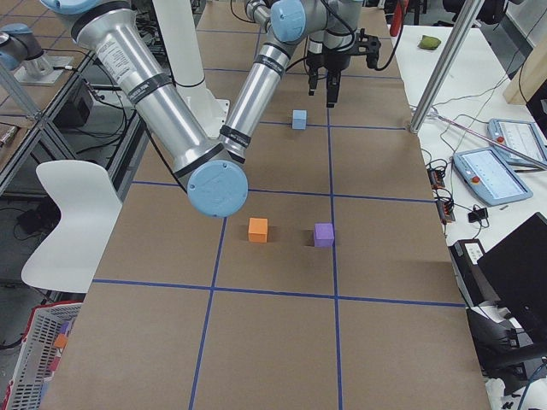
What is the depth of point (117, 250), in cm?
109.3
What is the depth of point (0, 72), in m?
1.323
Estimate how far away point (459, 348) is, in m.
0.915
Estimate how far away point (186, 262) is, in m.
1.067
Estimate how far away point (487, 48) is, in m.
2.042
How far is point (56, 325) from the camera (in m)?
1.686
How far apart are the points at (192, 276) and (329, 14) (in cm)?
83.7
